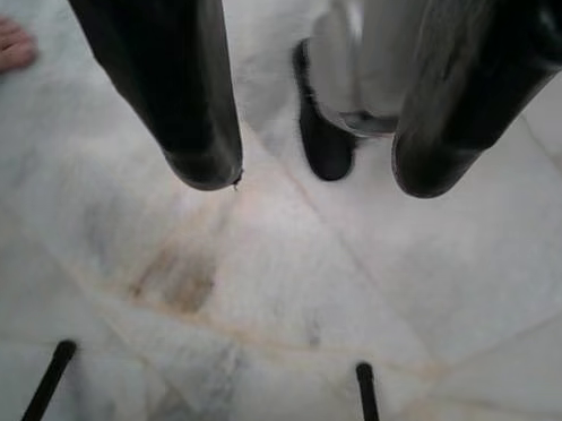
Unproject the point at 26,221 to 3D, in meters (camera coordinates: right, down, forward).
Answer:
(-0.330, 0.014, 0.611)

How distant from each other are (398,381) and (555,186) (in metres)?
0.368

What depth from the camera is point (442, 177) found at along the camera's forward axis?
0.088 m

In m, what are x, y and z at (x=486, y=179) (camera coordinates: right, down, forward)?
(0.296, -0.045, 0.634)

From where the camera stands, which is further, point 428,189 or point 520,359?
point 520,359

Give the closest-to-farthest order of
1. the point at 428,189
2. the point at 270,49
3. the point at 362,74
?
the point at 428,189, the point at 362,74, the point at 270,49

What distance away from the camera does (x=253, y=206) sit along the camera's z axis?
623mm

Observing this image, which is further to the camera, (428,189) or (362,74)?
(362,74)

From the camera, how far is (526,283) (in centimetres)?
64.7

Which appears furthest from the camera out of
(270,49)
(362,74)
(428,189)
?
(270,49)

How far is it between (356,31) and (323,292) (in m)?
0.457

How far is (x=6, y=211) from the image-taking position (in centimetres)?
60.9

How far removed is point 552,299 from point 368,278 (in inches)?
11.28

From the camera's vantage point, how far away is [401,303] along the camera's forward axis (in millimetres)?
641

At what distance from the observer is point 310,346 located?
639 millimetres

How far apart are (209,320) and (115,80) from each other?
1.947ft

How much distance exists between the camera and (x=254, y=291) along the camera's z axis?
631mm

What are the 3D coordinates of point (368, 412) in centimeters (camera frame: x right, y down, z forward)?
(11.3, 26.2, 57.7)

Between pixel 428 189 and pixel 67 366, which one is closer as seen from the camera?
pixel 428 189

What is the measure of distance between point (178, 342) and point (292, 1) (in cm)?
48.3

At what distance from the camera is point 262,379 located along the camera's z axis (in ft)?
2.095

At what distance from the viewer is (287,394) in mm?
641

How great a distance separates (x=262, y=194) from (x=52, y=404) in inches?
15.85
